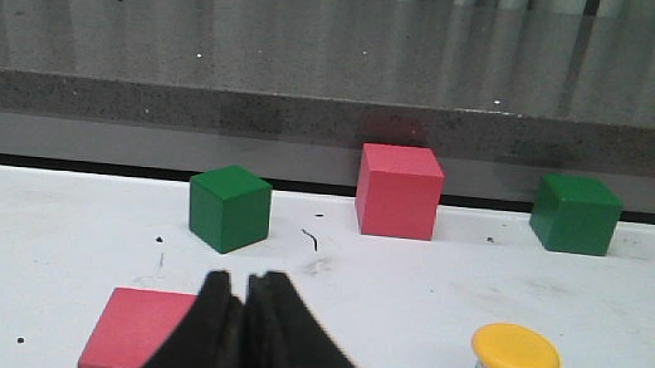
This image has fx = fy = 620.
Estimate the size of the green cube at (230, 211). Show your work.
Physical span ≈ 7.0 cm
Edges: (230, 166), (230, 250)
Apparent span = 250 - 166 = 84 px
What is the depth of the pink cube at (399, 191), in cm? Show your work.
Physical span ≈ 7.9 cm
Edges: (395, 236), (403, 148)
Apparent span = √((403 - 395)² + (236 - 148)²) = 88 px
Depth = focal length · physical span / apparent span = 620 · 7.9 / 88 = 55.7 cm
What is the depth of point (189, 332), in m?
0.092
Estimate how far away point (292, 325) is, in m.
0.094
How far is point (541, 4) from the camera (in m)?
1.156
